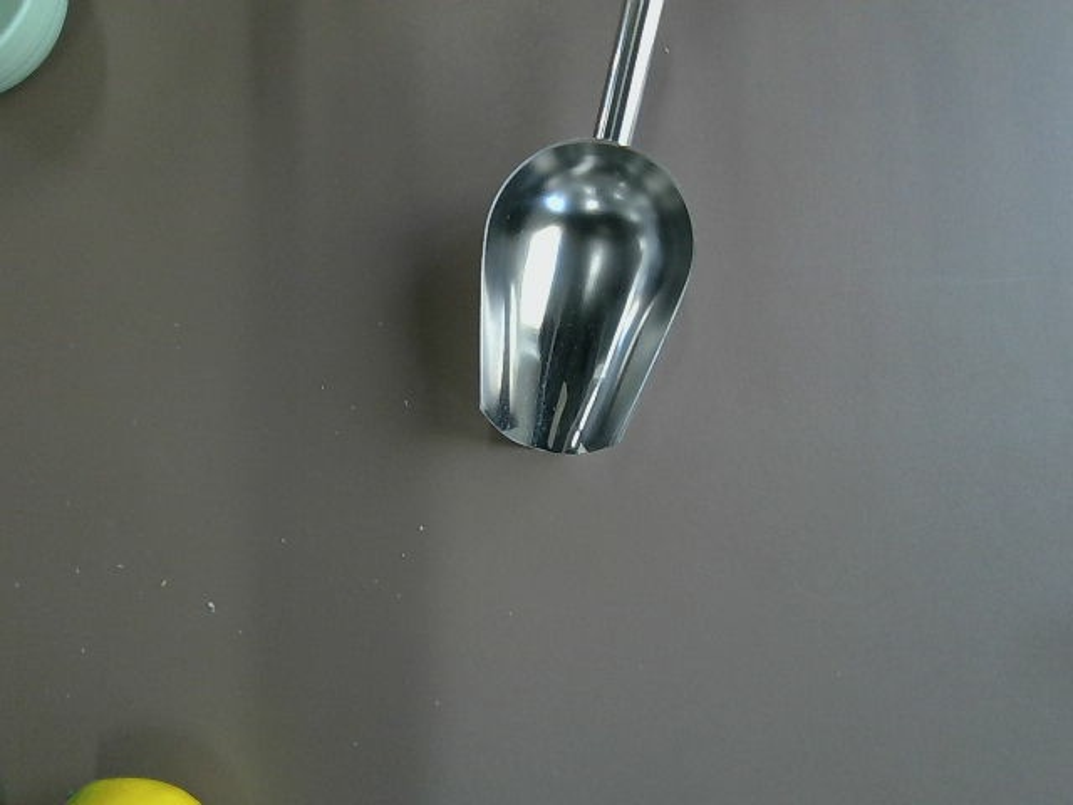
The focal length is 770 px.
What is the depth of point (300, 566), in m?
0.391
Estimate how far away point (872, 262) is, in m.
0.391
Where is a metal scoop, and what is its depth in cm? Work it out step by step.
Position in the image: (590, 230)
Edges: (487, 226), (689, 226)
Size in pixels = 689 - 487 = 202 px
True size ≈ 9.3 cm
Distance = focal length · true size / size in pixels = 770 · 9.3 / 202 = 35.5 cm
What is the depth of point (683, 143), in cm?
39.6
